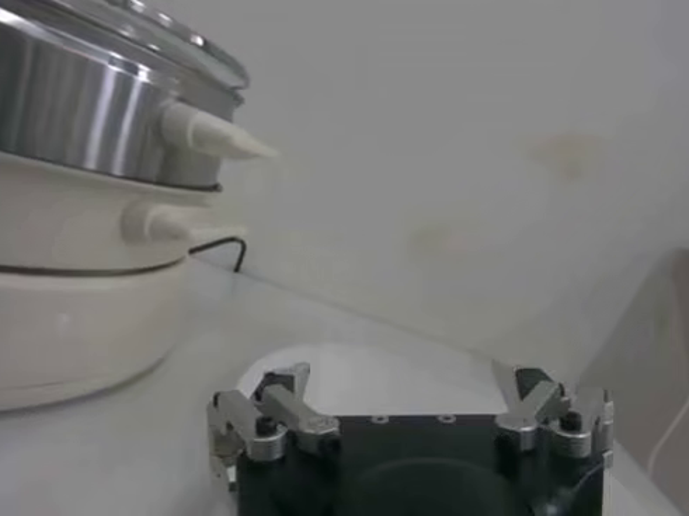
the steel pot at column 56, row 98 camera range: 23.6 centimetres
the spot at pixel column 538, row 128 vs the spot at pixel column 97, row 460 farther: the spot at pixel column 538, row 128
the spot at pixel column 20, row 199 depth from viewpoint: 23.7 centimetres
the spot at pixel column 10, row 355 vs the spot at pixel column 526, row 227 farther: the spot at pixel column 526, row 227
